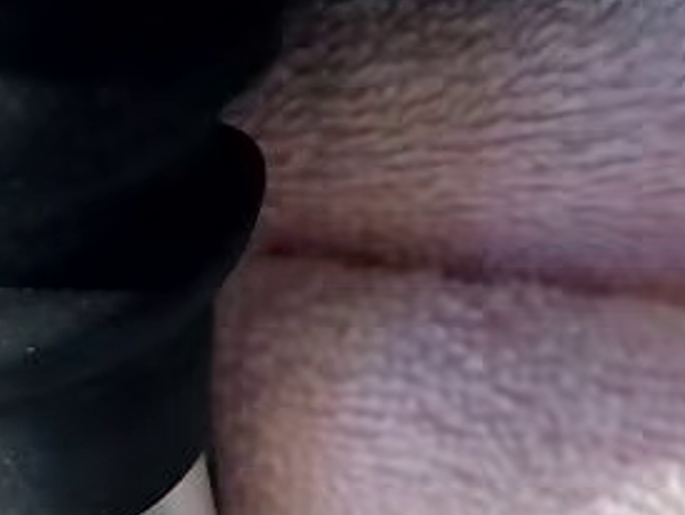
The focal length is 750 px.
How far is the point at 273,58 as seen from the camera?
6.7 centimetres

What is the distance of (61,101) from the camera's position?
5.2cm

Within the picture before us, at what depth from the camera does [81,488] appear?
0.211 feet

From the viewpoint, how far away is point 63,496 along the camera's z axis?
64 millimetres

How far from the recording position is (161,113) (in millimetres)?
59

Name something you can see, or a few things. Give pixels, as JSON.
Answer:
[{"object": "towel", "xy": [648, 441]}]
